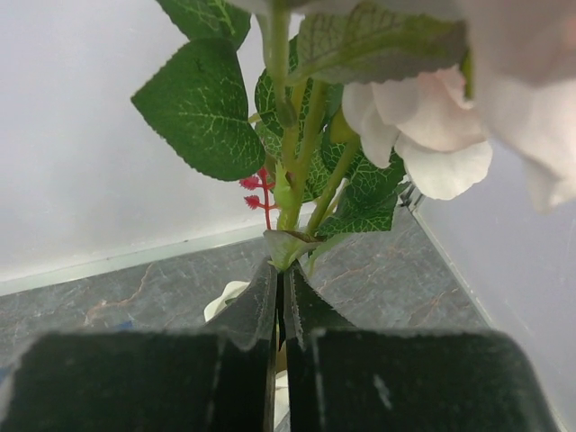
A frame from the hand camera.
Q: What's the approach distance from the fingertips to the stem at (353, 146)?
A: 0.007 meters
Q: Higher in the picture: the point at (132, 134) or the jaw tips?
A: The point at (132, 134)
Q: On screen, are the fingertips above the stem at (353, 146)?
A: No
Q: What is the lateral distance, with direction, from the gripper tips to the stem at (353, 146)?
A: Right 0.023 meters
